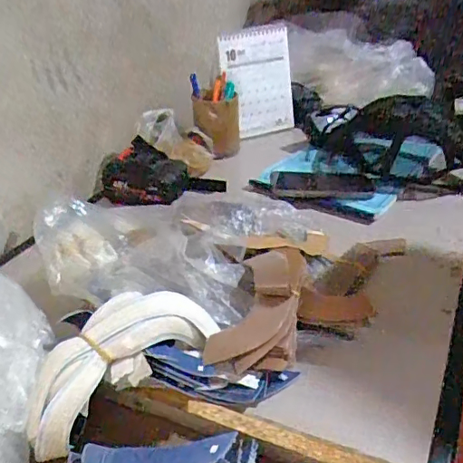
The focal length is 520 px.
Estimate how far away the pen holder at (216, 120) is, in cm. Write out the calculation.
Endpoints: (220, 100), (220, 158)
Physical size ~ 10.9 cm
Apparent size = 158 - 100 = 58 px
Distance from the camera = focal length * physical size / apparent size = 520 * 10.9 / 58 = 97.7 cm
